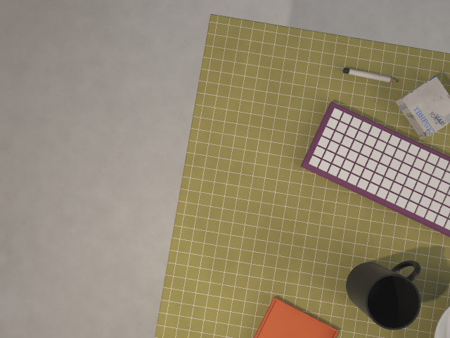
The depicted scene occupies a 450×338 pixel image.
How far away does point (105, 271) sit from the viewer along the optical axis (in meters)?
1.375

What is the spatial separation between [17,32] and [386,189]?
1.318 meters

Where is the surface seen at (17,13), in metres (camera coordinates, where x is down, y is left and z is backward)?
(-0.537, 0.719, -1.419)

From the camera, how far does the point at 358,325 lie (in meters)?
0.736

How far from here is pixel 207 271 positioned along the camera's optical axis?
74.1cm

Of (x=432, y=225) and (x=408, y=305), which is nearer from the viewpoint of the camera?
(x=408, y=305)

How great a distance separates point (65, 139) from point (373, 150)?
1.046 meters

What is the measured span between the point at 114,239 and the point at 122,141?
0.329 m

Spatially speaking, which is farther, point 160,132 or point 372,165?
point 160,132

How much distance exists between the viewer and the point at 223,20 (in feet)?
2.505

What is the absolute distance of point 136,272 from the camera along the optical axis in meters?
1.375

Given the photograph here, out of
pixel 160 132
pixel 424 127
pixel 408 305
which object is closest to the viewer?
pixel 408 305

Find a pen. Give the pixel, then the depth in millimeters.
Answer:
[368, 75], 749 millimeters

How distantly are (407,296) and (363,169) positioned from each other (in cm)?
22.4

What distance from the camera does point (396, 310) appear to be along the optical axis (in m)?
0.689

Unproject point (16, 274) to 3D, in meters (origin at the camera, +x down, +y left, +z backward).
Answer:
(0.355, 0.699, -1.374)

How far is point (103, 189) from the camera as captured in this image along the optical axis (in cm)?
138.9

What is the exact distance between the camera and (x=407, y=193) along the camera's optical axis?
73.1 cm
